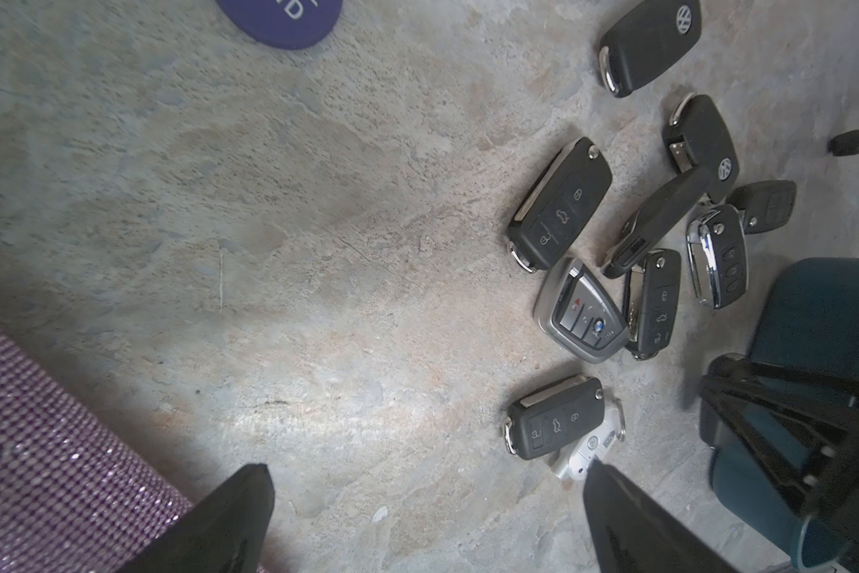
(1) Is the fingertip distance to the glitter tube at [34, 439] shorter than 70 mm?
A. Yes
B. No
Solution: B
